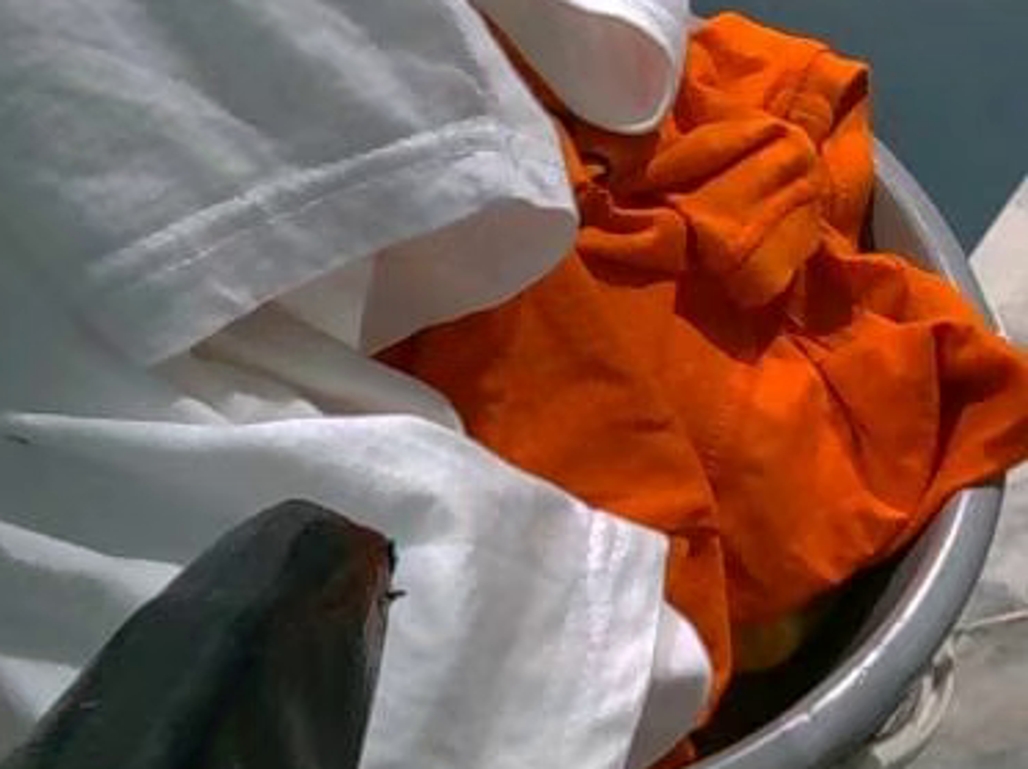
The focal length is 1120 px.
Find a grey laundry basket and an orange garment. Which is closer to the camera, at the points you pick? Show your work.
Grey laundry basket: at (861, 715), depth ≈ 26.5 cm
Orange garment: at (759, 390), depth ≈ 31.8 cm
Depths: 26.5 < 31.8
Closer to the camera: grey laundry basket
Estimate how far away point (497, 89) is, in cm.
21.1
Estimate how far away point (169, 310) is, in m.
0.192
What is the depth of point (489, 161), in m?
0.211
